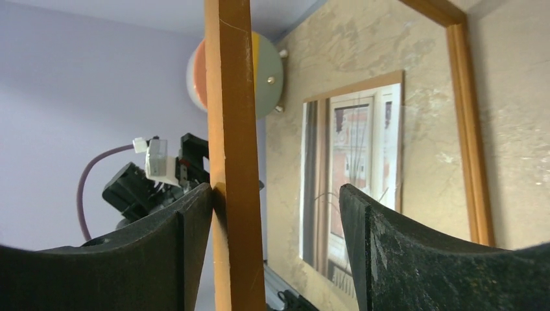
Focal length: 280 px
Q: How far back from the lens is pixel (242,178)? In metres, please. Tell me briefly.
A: The camera is separated from pixel (242,178) by 0.129 m.
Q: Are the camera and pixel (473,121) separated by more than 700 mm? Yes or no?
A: No.
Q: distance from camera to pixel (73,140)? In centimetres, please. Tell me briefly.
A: The distance between the lens and pixel (73,140) is 73.3 cm.
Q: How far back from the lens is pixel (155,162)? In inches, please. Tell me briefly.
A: Pixel (155,162) is at a depth of 15.6 in.
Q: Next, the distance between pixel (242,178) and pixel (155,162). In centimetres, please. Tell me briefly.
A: The actual distance between pixel (242,178) and pixel (155,162) is close to 31.1 cm.
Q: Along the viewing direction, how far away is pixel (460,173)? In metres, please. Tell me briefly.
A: Along the camera's viewing axis, pixel (460,173) is 0.358 m out.
